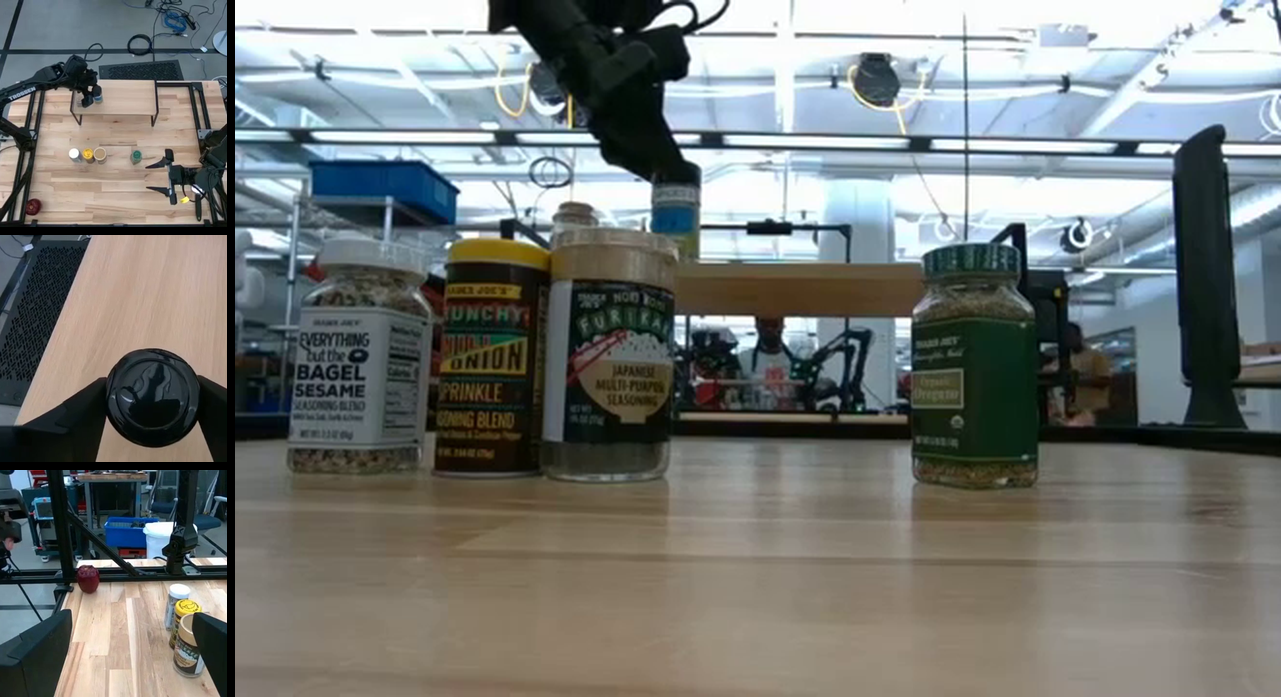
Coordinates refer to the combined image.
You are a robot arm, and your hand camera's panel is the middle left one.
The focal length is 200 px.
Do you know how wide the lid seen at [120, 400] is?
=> 3.9 centimetres
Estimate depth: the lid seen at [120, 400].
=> 8.7 centimetres
